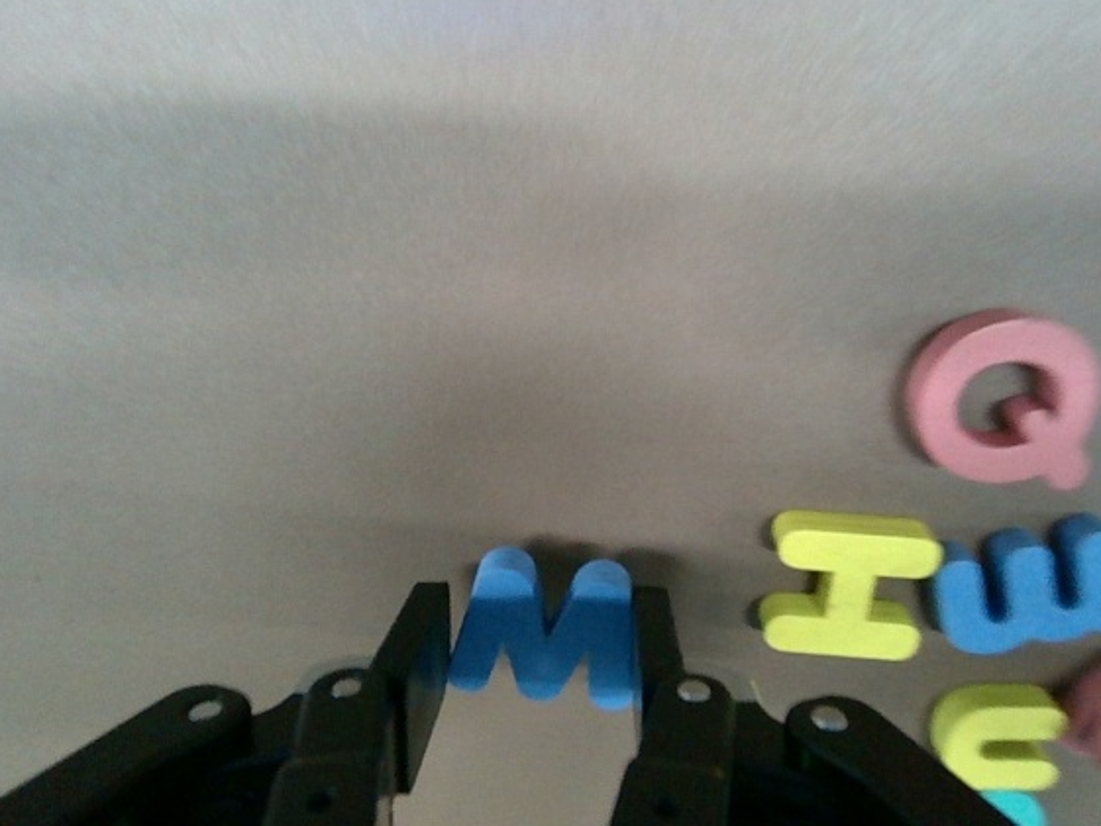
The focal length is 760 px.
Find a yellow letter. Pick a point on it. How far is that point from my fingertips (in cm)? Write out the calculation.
Where the fingertips would meet: pixel (539, 650), depth ≈ 16.4 cm
Yellow letter: pixel (997, 734), depth ≈ 16.5 cm
Ahead = object depth - fingertip depth = 16.5 - 16.4 = 0.1 cm
Right of the fingertips ≈ 10.0 cm
Down from the fingertips ≈ 1.9 cm
Distance = √(ahead² + right² + down²) = √(0.1² + 10.0² + 1.9²) = 10.2 cm
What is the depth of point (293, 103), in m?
0.14
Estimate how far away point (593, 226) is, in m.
0.14
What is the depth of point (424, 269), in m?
0.14
